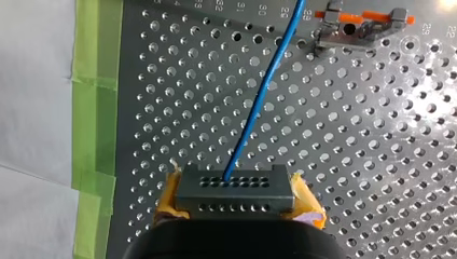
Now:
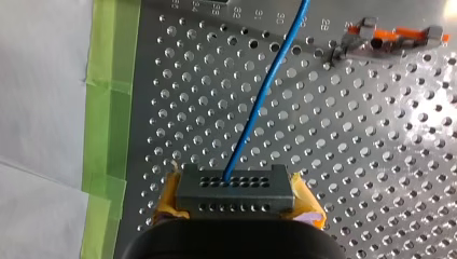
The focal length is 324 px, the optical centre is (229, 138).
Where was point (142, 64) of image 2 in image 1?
[127, 59]
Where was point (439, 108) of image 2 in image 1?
[423, 95]
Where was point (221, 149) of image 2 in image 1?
[209, 142]
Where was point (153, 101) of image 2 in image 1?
[139, 97]
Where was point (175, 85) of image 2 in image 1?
[160, 80]
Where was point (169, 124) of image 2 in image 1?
[156, 119]
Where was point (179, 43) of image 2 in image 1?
[163, 38]
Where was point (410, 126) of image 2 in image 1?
[395, 114]
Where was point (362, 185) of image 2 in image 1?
[350, 173]
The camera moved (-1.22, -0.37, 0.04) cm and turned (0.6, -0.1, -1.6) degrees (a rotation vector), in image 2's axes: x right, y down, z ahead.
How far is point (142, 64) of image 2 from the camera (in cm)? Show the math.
In image 1: (127, 59)
Lens distortion: small
With the camera's turn undone = (127, 59) rotated by (-0.6, 0.1, 1.6) degrees = (130, 60)
Shift in x = 130 − 142 = -12 px
Pixels from centre = 130 − 229 = -99 px
Depth = (focal length × move right − pixels from centre × move ahead) ÷ shift = (324 × (-1.22) − (-99) × 0.04) ÷ (-12) = (-395.28 − (-3.96)) ÷ (-12) = -391.32 ÷ (-12) = 32.6 cm
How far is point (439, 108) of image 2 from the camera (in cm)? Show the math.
In image 1: (423, 95)
Lens distortion: small
With the camera's turn undone = (423, 95) rotated by (-0.6, 0.1, 1.6) degrees = (425, 104)
Shift in x = 425 − 439 = -14 px
Pixels from centre = 425 − 229 = 196 px
Depth = (focal length × move right − pixels from centre × move ahead) ÷ shift = (324 × (-1.22) − 196 × 0.04) ÷ (-14) = (-395.28 − 7.84) ÷ (-14) = -403.12 ÷ (-14) = 28.8 cm
